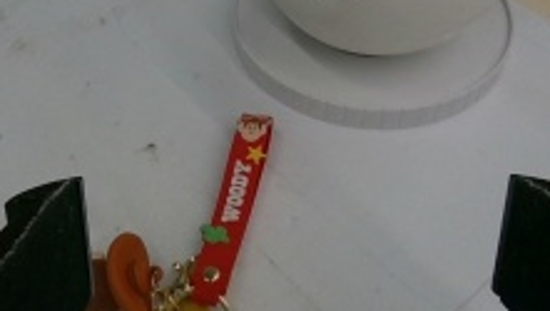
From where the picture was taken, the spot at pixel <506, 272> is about 4.0 in away.
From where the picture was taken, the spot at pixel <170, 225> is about 10.2 in away.
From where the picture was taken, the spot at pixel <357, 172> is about 11.1 in away.
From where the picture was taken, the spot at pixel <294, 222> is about 10.4 in away.
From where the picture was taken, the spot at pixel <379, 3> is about 10.0 in away.
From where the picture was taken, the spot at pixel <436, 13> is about 10.3 in away.
